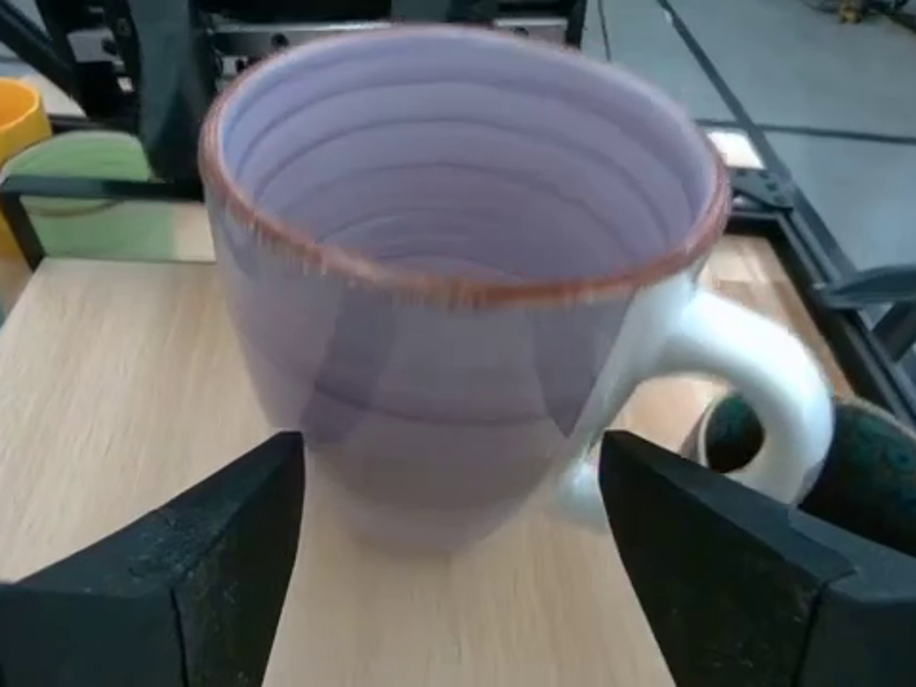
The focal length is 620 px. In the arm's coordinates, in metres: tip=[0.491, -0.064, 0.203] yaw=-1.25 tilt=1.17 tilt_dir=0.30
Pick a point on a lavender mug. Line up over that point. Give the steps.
Lavender mug: at (468, 189)
Spot straight below the gripper: (463, 454)
Error right in the image ≈ 0.003 m
Error up in the image ≈ 0.063 m
Image right, in the arm's axes = (cos(yaw), sin(yaw)) = (cos(-1.25), sin(-1.25)) = (0.315, -0.949)
Image up, in the arm's axes = (-sin(yaw), cos(yaw)) = (0.949, 0.315)
Move = error right × image right + error up × image up = 0.003 × (0.315, -0.949) + 0.063 × (0.949, 0.315) = (0.061, 0.017) m
Target = tip + move = (0.491, -0.064) + (0.061, 0.017) = (0.552, -0.047) m
Distance to move = √(0.061² + 0.017²) = 0.063 m
Lined up to begin with (within 0.02 m)? 0.063 ≥ 0.02, so no
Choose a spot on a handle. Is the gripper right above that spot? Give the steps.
Handle: at (726, 342)
Spot straight below the gripper: (463, 454)
Error right in the image ≈ 0.042 m
Error up in the image ≈ 0.008 m
Image right, in the arm's axes = (cos(yaw), sin(yaw)) = (cos(-1.25), sin(-1.25)) = (0.315, -0.949)
Image up, in the arm's axes = (-sin(yaw), cos(yaw)) = (0.949, 0.315)
Move = error right × image right + error up × image up = 0.042 × (0.315, -0.949) + 0.008 × (0.949, 0.315) = (0.021, -0.037) m
Target = tip + move = (0.491, -0.064) + (0.021, -0.037) = (0.512, -0.101) m
Distance to move = √(0.021² + (-0.037)²) = 0.043 m
Lined up (within 0.02 m)? 0.043 ≥ 0.02, so no
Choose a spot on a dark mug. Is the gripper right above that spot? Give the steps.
Dark mug: at (892, 489)
Spot straight below the gripper: (463, 454)
Error right in the image ≈ 0.191 m
Error up in the image ≈ 0.074 m, after correcting for the viewing angle (in raw pixels, the point is below the landing spot)
Image right, in the arm's axes = (cos(yaw), sin(yaw)) = (cos(-1.25), sin(-1.25)) = (0.315, -0.949)
Image up, in the arm's axes = (-sin(yaw), cos(yaw)) = (0.949, 0.315)
Move = error right × image right + error up × image up = 0.191 × (0.315, -0.949) + 0.074 × (0.949, 0.315) = (0.130, -0.158) m
Target = tip + move = (0.491, -0.064) + (0.130, -0.158) = (0.621, -0.222) m
Distance to move = √(0.130² + (-0.158)²) = 0.205 m
Lined up (within 0.02 m)? 0.205 ≥ 0.02, so no
